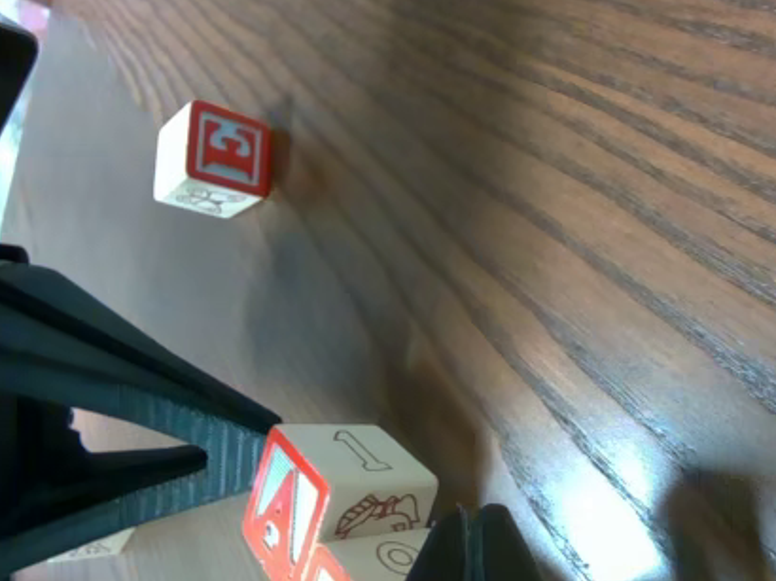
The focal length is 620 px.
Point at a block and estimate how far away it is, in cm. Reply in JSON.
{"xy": [212, 142], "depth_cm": 21.5}
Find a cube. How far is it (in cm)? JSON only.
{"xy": [360, 566], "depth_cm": 11.9}
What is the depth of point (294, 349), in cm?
20.0
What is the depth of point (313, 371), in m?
0.191
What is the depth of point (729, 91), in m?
0.105
